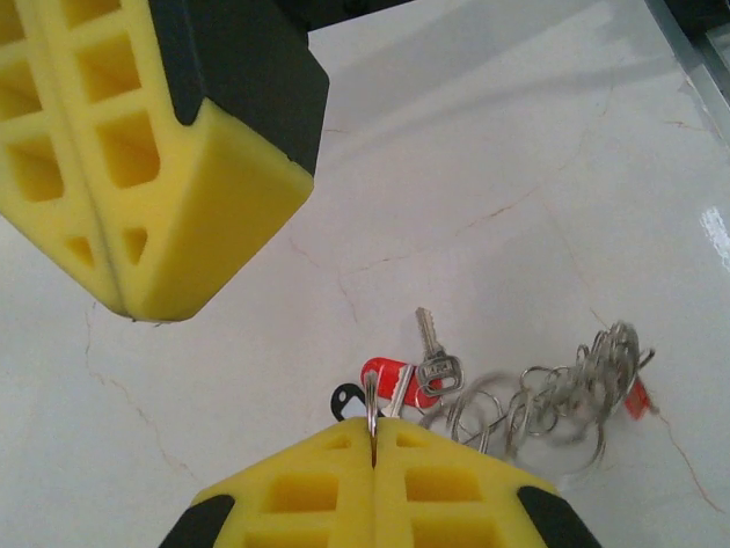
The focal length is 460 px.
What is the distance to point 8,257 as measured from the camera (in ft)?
1.68

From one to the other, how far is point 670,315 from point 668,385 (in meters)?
0.03

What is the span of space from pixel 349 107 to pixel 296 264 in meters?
0.14

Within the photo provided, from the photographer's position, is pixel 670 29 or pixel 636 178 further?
pixel 670 29

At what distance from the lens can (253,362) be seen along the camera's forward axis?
30.8 cm

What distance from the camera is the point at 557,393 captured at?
221 millimetres

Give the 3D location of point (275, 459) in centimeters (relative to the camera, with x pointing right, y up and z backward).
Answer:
(-1.5, -3.1, -7.5)

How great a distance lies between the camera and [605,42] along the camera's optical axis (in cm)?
28.9

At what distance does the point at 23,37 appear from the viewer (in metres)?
0.07

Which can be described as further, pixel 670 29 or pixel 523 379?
pixel 670 29

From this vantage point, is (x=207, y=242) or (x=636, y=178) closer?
(x=207, y=242)

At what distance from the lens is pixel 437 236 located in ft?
0.94

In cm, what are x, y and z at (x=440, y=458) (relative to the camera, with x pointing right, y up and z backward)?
(1.2, -3.0, -7.3)

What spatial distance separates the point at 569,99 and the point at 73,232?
0.29 meters

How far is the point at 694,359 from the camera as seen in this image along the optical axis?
0.667 ft

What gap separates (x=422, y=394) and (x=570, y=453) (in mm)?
77

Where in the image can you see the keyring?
(542, 401)

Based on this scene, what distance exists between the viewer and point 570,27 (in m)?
0.31
